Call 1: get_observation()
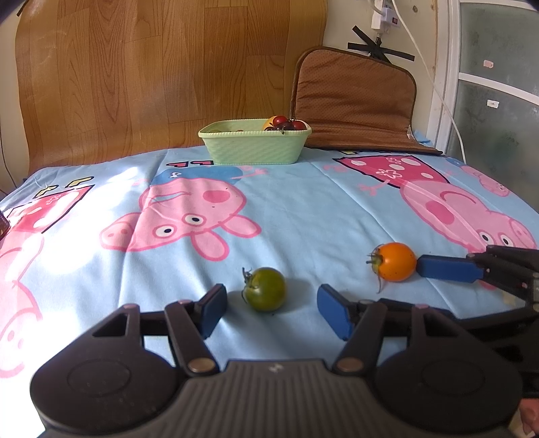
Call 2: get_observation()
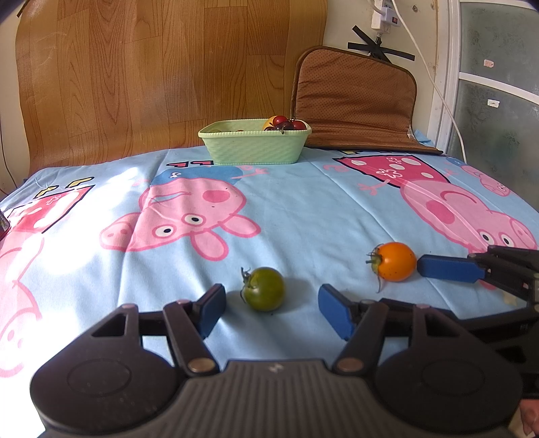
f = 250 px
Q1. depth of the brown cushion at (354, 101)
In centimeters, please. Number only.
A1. 54.5

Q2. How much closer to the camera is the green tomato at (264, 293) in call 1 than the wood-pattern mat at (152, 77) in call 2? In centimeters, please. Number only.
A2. 26.5

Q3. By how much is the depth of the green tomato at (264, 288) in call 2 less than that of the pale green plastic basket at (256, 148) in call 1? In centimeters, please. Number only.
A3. 20.4

